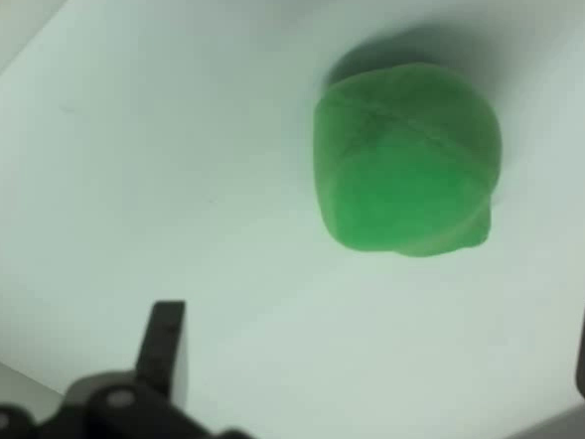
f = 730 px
**Question:** Camera distance of the pear located at [407, 161]?
**Answer:** approx. 22.7 cm

**Question:** If I drew a straight line from the spot at [66, 256] to the pear located at [407, 161], how long would it be?
**Answer:** approx. 16.3 cm

**Question:** Please report the distance between the lens and the spot at [411, 294].
**Answer:** approx. 34.6 cm

**Question:** Estimate the camera's range to the spot at [112, 213].
**Answer:** approx. 29.9 cm

**Question:** Does the spot at [422, 106] appear closer to the camera than the spot at [249, 118] in this picture?
**Answer:** yes

**Question:** So how far away from us is the spot at [372, 307] in this picture?
**Answer:** approx. 35.0 cm

